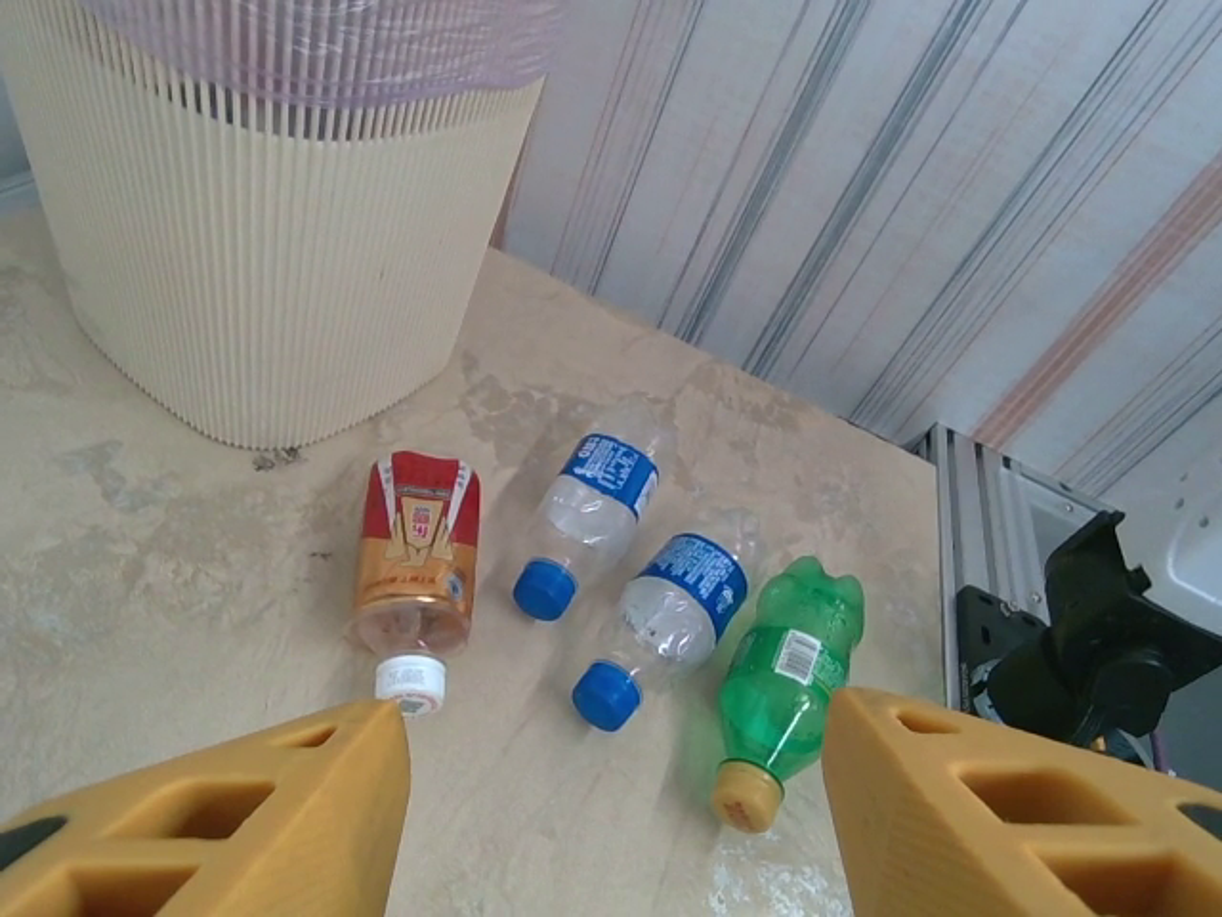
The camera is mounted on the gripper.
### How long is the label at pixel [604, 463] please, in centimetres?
It's about 5.2 cm long.

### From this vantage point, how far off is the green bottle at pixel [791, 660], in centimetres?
That's 37.5 cm.

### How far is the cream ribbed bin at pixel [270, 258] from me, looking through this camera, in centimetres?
Around 33.1 cm.

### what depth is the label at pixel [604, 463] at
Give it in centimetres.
About 43.9 cm.

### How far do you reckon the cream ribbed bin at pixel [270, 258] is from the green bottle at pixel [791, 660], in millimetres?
Looks like 313 mm.

